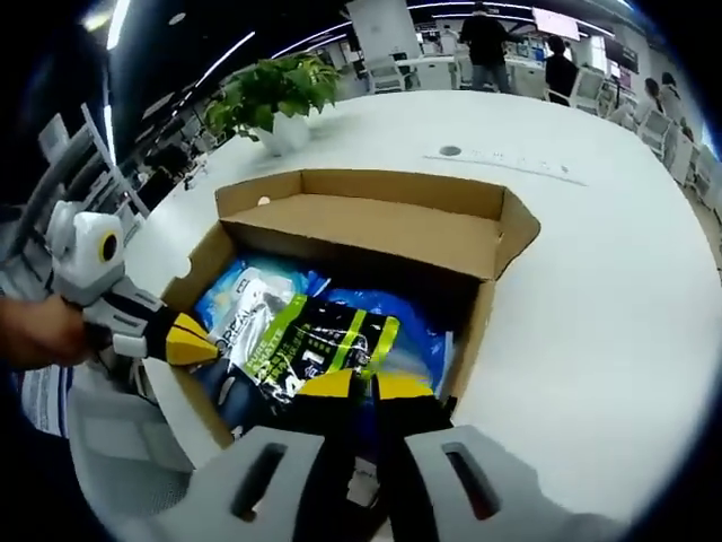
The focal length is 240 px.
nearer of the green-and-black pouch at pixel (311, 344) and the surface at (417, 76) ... The green-and-black pouch at pixel (311, 344)
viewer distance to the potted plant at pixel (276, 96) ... 441 mm
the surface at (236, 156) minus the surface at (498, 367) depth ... 714 mm
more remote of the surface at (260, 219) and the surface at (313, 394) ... The surface at (260, 219)
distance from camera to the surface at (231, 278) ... 267 mm
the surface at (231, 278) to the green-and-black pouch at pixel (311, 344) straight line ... 183 mm
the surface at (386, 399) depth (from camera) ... 81 mm
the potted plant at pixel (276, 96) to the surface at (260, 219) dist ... 422 mm
